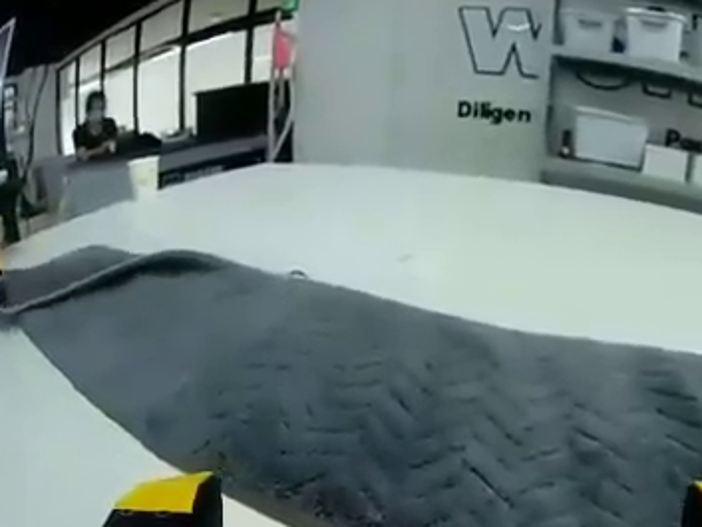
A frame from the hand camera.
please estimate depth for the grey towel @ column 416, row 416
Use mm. 190 mm.
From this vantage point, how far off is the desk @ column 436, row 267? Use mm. 388 mm.
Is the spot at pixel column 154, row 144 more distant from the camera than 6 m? No.
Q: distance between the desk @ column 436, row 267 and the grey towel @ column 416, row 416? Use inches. 8.5 in.
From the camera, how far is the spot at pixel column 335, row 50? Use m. 2.628 m.
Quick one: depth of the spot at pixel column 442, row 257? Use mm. 416 mm.
